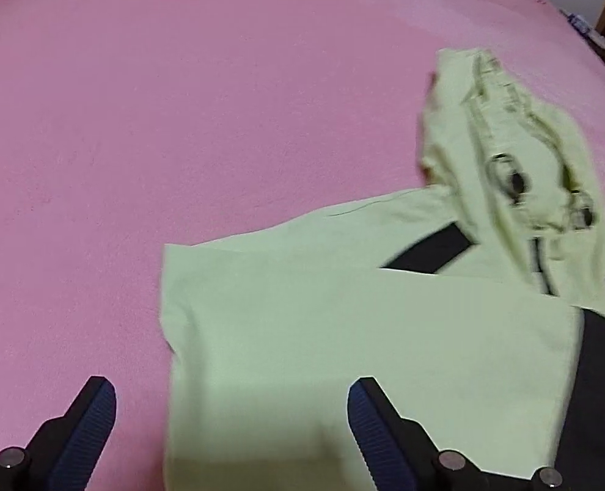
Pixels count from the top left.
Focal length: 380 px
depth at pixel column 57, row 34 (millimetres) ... 389
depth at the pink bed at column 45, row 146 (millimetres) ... 272
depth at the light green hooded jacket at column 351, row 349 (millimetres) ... 202
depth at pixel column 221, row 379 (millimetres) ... 182
